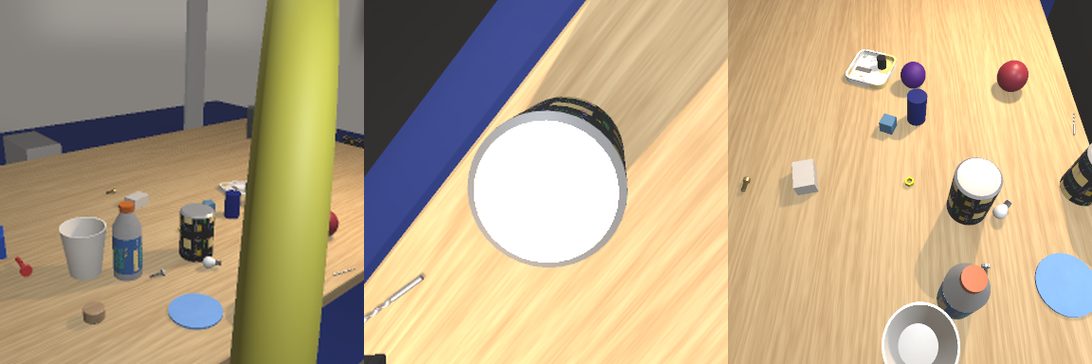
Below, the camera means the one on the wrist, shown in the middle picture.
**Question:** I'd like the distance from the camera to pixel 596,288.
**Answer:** 0.376 meters

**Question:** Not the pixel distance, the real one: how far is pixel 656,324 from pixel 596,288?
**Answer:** 0.048 meters

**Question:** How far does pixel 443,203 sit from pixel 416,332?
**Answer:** 0.095 meters

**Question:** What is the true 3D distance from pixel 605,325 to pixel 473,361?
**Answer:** 0.096 meters

